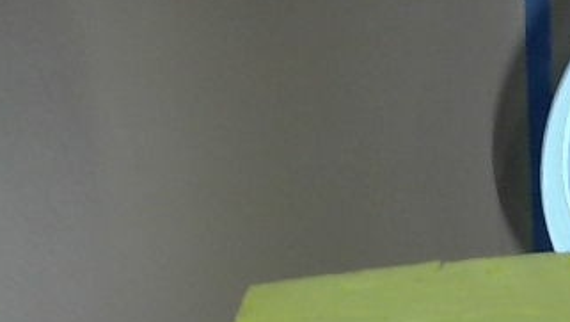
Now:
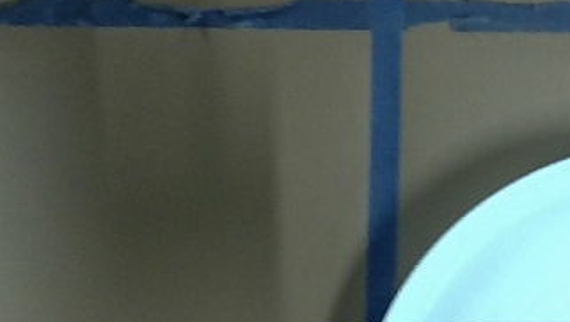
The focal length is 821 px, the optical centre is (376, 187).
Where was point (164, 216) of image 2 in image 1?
[348, 33]
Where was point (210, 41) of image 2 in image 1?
out of view
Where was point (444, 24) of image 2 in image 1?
out of view
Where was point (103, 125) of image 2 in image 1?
out of view
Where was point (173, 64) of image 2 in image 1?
out of view
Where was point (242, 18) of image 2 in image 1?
out of view
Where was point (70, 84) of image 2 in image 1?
out of view
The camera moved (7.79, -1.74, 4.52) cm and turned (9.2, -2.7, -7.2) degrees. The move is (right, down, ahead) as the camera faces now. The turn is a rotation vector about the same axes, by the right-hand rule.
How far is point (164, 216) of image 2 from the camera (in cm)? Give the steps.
In image 1: (348, 33)
Lens distortion: small
With the camera's turn undone = (348, 33) rotated by (-9.2, 2.7, 7.2) degrees = (398, 166)
Disparity in x = 398 − 164 = 234 px
Pixels from centre = 398 − 376 = 22 px
Depth = (focal length × move right − pixels from centre × move ahead) / disparity = (821 × 7.79 − 22 × 4.52) / 234 = (6395.59 − 99.44) / 234 = 6296.15 / 234 = 26.9 cm
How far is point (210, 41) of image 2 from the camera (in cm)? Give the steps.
In image 1: out of view, so can't triangulate
Estimated depth ≈ 26.1 cm
